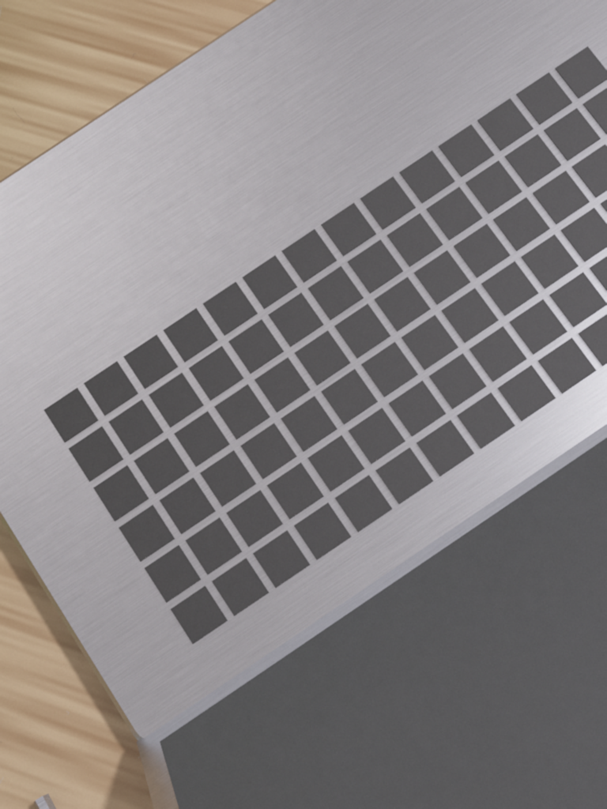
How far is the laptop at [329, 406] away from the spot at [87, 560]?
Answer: Approximately 11.1 centimeters.
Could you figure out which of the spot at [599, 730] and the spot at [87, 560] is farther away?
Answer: The spot at [87, 560].
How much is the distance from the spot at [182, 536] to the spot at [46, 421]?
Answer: Approximately 7.2 centimeters.
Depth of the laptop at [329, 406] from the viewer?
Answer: Approximately 59.1 centimeters.
